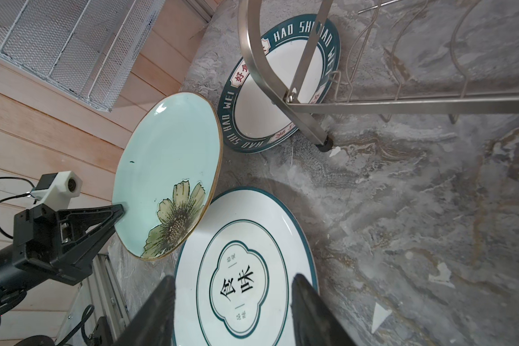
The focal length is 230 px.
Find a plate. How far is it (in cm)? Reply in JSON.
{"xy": [170, 160], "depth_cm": 29.0}
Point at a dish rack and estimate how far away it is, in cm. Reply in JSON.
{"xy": [63, 18], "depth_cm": 44.5}
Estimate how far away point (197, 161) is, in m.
0.250
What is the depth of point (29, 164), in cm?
51.3
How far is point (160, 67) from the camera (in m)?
0.638
